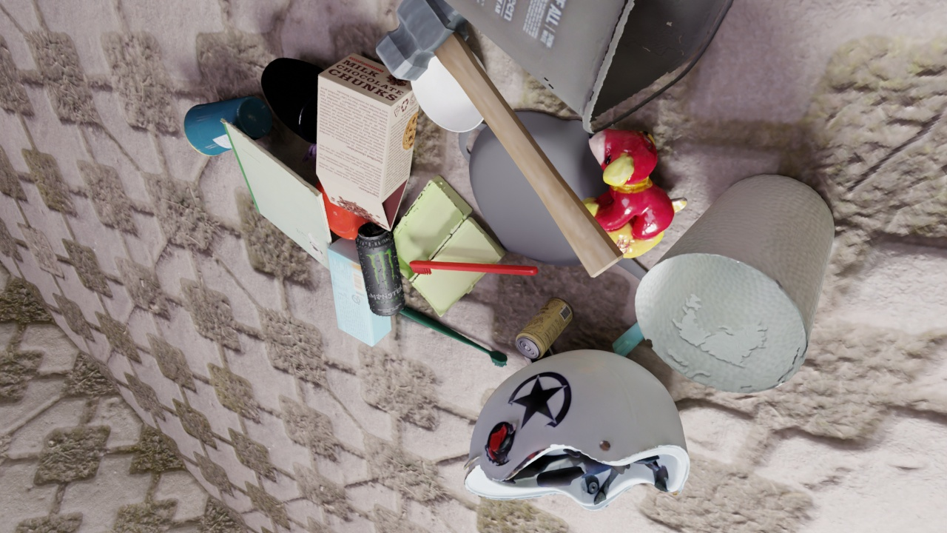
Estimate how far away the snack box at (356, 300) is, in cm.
104.9
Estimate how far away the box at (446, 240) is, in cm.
90.6
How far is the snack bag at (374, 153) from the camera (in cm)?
83.5
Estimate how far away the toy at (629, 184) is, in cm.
65.8
